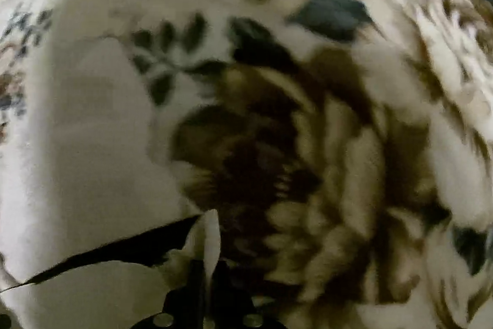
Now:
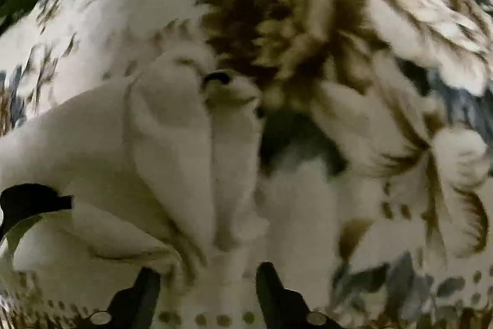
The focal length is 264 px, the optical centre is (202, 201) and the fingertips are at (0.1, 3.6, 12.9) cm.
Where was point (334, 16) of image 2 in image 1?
[383, 181]
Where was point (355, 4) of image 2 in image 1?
[412, 143]
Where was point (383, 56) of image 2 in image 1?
[440, 233]
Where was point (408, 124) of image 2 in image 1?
[448, 313]
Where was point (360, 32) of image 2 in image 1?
[415, 200]
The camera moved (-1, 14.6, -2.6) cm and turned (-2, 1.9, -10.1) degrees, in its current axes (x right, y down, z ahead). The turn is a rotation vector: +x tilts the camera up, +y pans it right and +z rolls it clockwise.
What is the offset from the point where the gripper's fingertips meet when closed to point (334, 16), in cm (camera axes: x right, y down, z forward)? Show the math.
Match in image 1: (383, 181)
Lens distortion: too large to triangulate
Depth by eye ≈ 15.2 cm
Right of the camera ≈ 10.6 cm
Down from the camera ≈ -14.9 cm
From the fingertips = (right, down, depth) - fingertips = (10.6, -14.9, 15.2) - (0.1, 3.6, 12.9) = (10.5, -18.5, 2.3) cm
If I closed now, would that point be between the fingertips? no
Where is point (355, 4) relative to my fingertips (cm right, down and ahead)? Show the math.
Match in image 1: (412, 143)
Lens distortion: too large to triangulate
Depth by eye ≈ 14.3 cm
Right of the camera ≈ 12.7 cm
Down from the camera ≈ -16.4 cm
From the fingertips = (right, down, depth) - fingertips = (12.7, -16.4, 14.3) - (0.1, 3.6, 12.9) = (12.6, -20.0, 1.4) cm
If I closed now, would that point be between the fingertips? no
